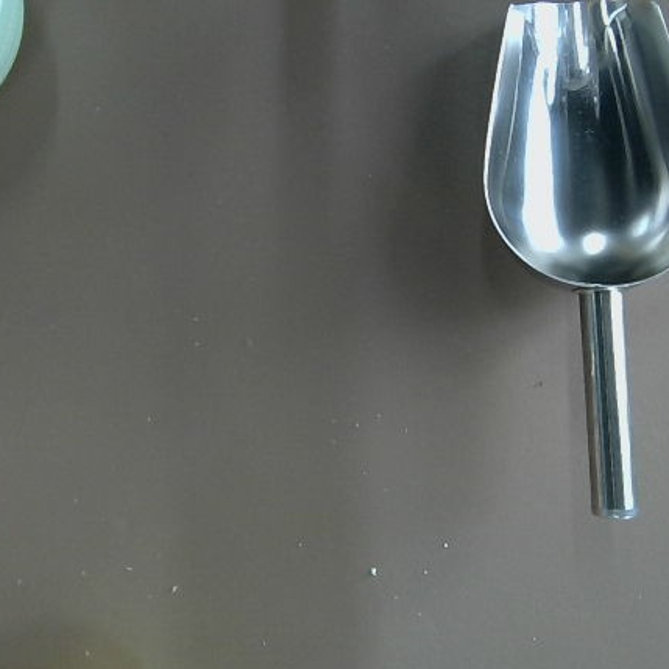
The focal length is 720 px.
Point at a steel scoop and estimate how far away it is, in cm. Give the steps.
Pixel: (594, 159)
Endpoints: (598, 0), (598, 515)
Span in pixels = 515 - 0 = 515 px
Actual span ≈ 23.2 cm
Depth = focal length * actual span / span in pixels = 720 * 23.2 / 515 = 32.4 cm
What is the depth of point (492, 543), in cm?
34.8
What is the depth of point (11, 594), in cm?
35.3
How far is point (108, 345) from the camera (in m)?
0.355
